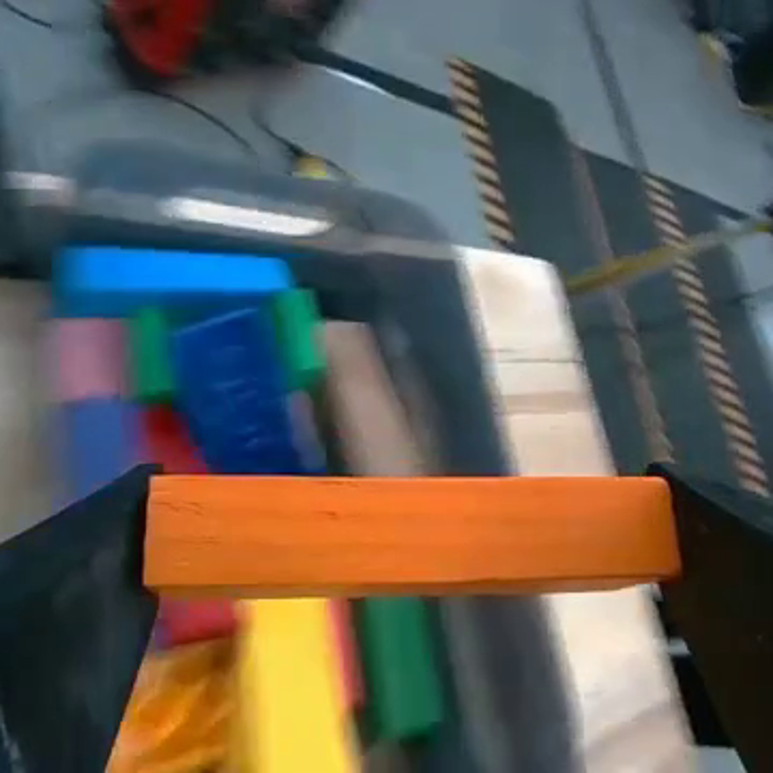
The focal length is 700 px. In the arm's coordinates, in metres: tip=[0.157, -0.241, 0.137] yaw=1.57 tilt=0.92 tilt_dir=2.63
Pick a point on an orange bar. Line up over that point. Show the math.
Orange bar: at (406, 535)
Spot straight below the gripper: (424, 501)
Offset right in the picture ≈ -0.013 m
Offset up in the picture ≈ -0.009 m
Picture right, in the arm's axes = (cos(yaw), sin(yaw)) = (cos(1.57), sin(1.57)) = (0.001, 1.000)
Picture up, in the arm's axes = (-sin(yaw), cos(yaw)) = (-1.000, 0.001)
Move = offset right × picture right + offset up × picture up = -0.013 × (0.001, 1.000) + (-0.009) × (-1.000, 0.001) = (0.009, -0.013) m
New position = tip + move = (0.157, -0.241) + (0.009, -0.013) = (0.166, -0.254) m
Length of the move = √(0.009² + (-0.013)²) = 0.016 m
Lined up before the move (within 0.02 m)? 0.016 < 0.02, so yes
